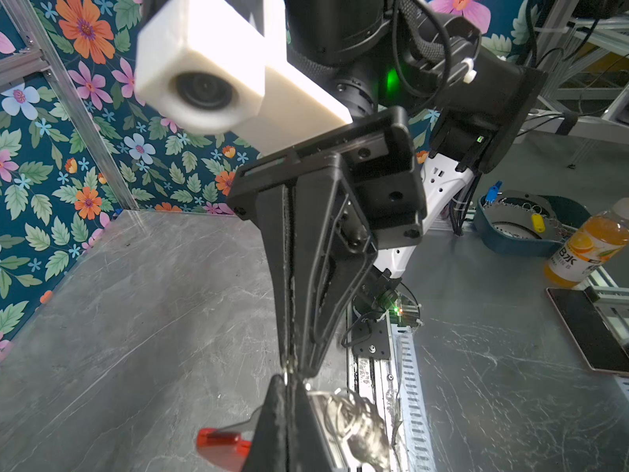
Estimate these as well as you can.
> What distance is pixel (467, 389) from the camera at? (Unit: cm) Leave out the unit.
49.4
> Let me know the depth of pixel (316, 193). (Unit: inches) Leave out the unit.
4.6
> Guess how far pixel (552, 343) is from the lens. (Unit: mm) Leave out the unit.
561
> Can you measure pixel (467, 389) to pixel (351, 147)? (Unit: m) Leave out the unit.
0.534
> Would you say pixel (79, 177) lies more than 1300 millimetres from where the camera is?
No.
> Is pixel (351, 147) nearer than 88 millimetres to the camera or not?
No.
